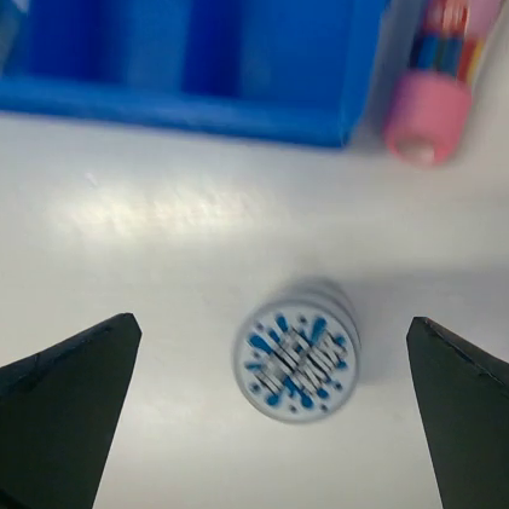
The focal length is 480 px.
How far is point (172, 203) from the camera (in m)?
0.300
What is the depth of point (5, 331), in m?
0.323
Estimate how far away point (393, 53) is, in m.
0.276
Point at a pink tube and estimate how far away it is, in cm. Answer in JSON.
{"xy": [435, 91], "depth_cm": 23.4}
